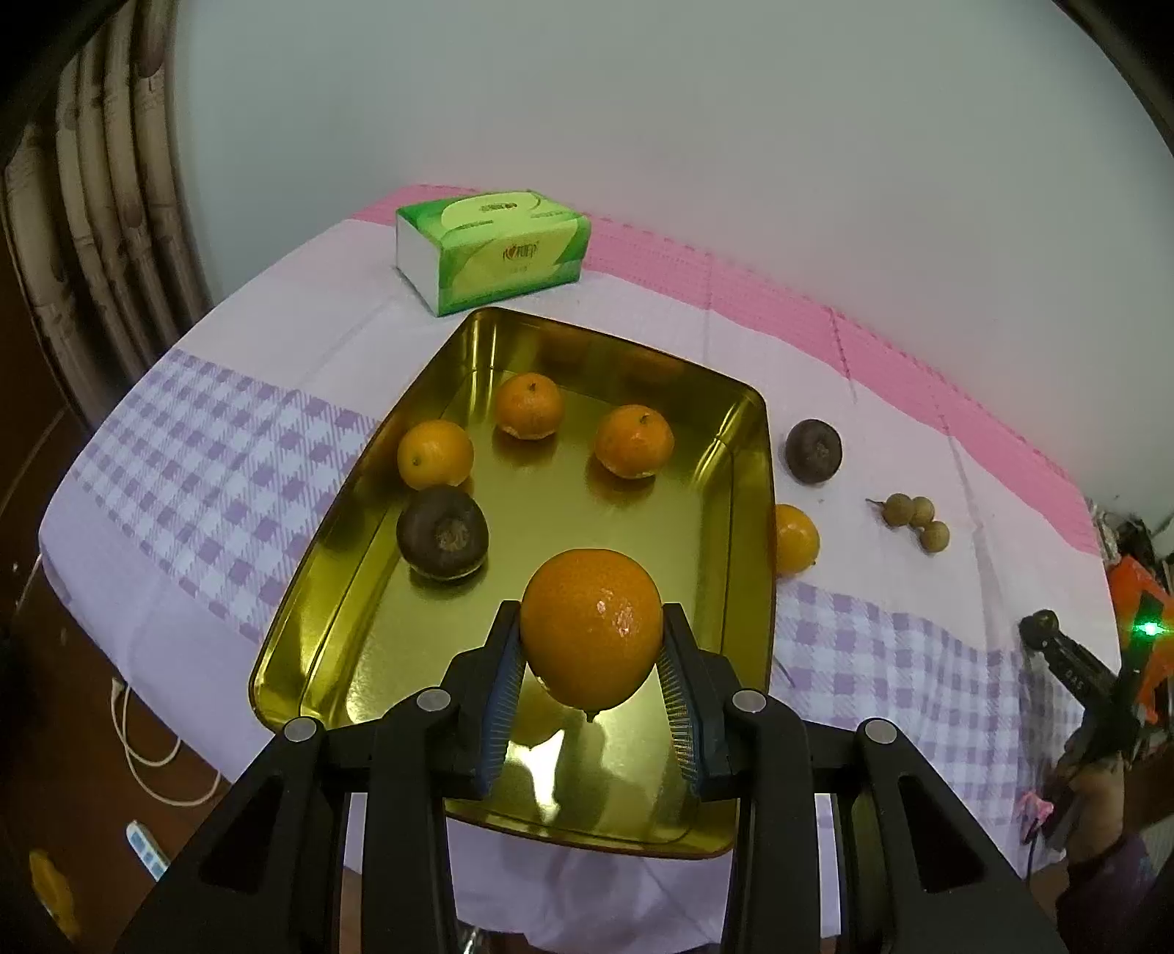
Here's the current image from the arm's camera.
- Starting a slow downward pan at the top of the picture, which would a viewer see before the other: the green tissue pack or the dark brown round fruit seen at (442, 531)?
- The green tissue pack.
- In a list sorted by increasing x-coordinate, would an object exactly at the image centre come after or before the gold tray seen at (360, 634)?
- After.
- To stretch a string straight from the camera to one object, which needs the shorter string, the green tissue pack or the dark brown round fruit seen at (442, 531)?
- The dark brown round fruit.
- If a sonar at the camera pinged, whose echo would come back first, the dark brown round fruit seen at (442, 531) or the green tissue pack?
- The dark brown round fruit.
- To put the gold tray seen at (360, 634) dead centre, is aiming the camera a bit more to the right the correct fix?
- No.
